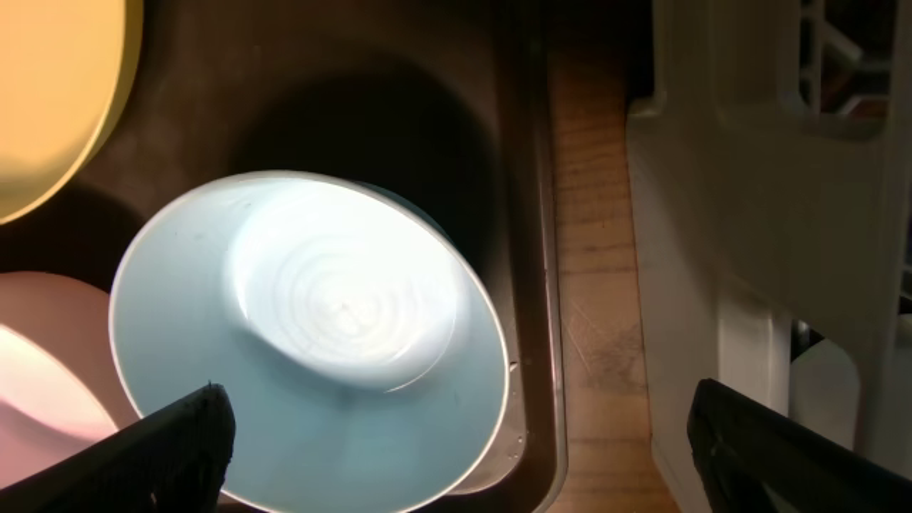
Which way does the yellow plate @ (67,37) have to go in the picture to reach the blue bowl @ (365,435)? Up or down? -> down
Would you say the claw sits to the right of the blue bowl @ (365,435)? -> yes
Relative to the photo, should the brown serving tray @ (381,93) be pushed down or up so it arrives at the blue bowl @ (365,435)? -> down
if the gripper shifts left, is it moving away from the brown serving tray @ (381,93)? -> no
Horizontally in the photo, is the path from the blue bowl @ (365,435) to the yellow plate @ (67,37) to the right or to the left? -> left
